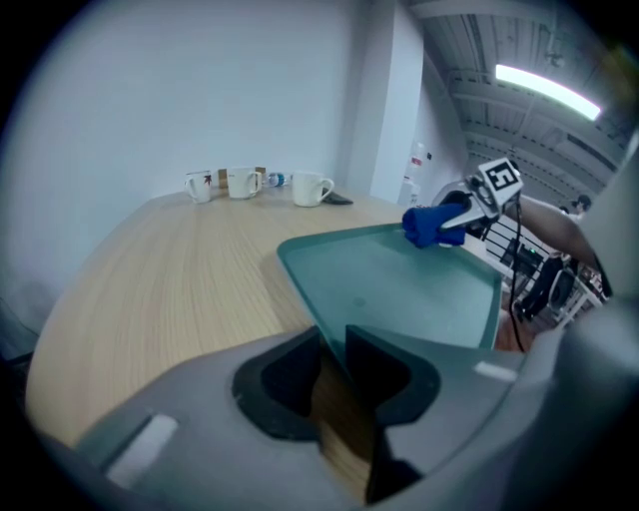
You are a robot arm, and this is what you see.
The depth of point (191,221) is 26.5 cm.
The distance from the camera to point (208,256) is 17.6 cm.
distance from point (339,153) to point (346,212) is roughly 81.4 cm
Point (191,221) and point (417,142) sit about 183.5 cm from each other.
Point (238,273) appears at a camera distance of 15.9 cm.
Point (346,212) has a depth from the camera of 41.0 cm.
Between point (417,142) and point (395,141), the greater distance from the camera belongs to point (417,142).
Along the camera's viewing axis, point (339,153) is 95.2 cm out.
